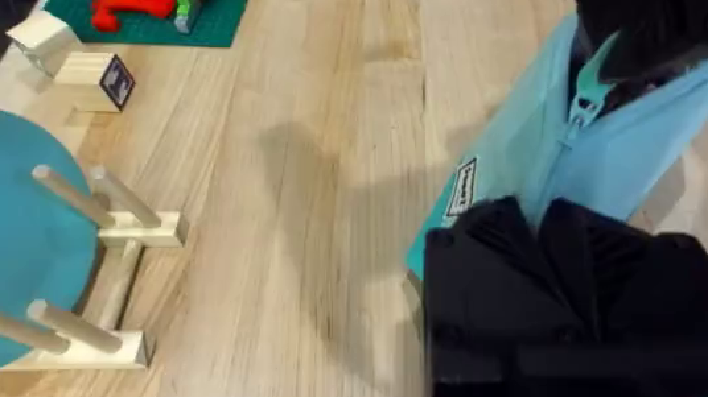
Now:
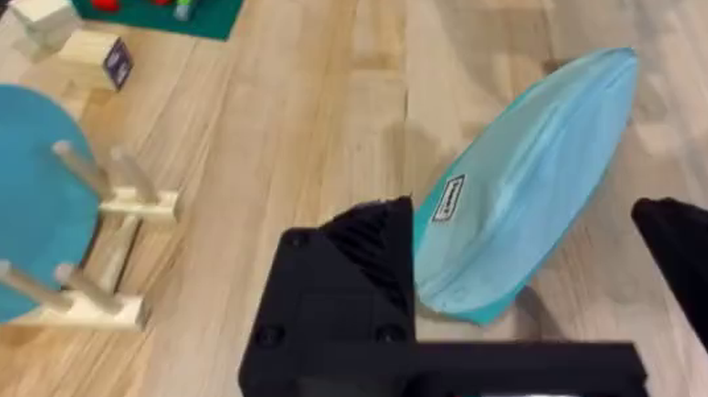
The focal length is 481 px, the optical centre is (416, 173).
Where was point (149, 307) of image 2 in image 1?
[154, 342]
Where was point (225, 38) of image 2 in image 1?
[228, 46]
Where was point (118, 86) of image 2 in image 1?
[119, 106]
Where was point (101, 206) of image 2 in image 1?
[99, 234]
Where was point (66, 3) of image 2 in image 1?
[63, 26]
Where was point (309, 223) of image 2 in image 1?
[325, 233]
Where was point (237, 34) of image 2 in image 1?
[240, 40]
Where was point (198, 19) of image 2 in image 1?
[200, 28]
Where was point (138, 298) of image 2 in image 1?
[137, 333]
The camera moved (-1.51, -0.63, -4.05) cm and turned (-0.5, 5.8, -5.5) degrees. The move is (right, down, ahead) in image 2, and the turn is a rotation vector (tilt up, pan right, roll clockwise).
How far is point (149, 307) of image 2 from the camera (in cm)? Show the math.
Same point in image 1: (154, 342)
Lens distortion: small
With the camera's turn undone = (154, 342) rotated by (0.5, -5.8, 5.5) degrees = (72, 318)
Shift in x = 72 - 149 = -77 px
Pixels from centre = 72 - 416 = -344 px
Depth = (focal length · move right - pixels from centre · move ahead) / shift = (481 · (-1.51) - (-344) · (-4.05)) / (-77) = (-726.31 - 1393.2) / (-77) = -2119.51 / (-77) = 27.5 cm
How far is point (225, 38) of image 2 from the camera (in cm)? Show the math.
Same point in image 1: (228, 46)
Lens distortion: small
With the camera's turn undone = (228, 46) rotated by (0.5, -5.8, 5.5) degrees = (183, 15)
Shift in x = 183 - 225 = -42 px
Pixels from centre = 183 - 416 = -233 px
Depth = (focal length · move right - pixels from centre · move ahead) / shift = (481 · (-1.51) - (-233) · (-4.05)) / (-42) = (-726.31 - 943.65) / (-42) = -1669.96 / (-42) = 39.8 cm
